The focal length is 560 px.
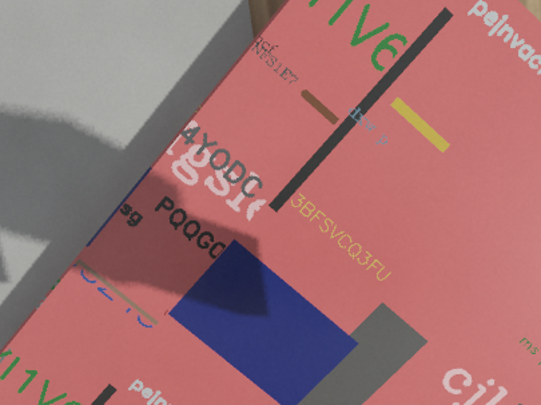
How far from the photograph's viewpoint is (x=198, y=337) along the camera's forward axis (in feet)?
0.59

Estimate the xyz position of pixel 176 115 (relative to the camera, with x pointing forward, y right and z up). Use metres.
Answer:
(0.175, -0.029, 0.027)

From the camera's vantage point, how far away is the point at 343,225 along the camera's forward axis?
0.17 m

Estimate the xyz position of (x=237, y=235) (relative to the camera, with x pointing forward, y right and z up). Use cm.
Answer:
(17.1, -1.0, -1.0)

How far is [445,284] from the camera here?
0.554 ft

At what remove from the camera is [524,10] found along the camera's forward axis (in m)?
0.15

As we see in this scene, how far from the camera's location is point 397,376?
0.580ft

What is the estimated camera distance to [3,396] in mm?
190

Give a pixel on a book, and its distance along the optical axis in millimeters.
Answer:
(357,250), 169 millimeters

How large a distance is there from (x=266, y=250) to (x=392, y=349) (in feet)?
0.17

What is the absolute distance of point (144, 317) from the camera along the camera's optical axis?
17.9cm

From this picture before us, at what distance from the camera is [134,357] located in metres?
0.18
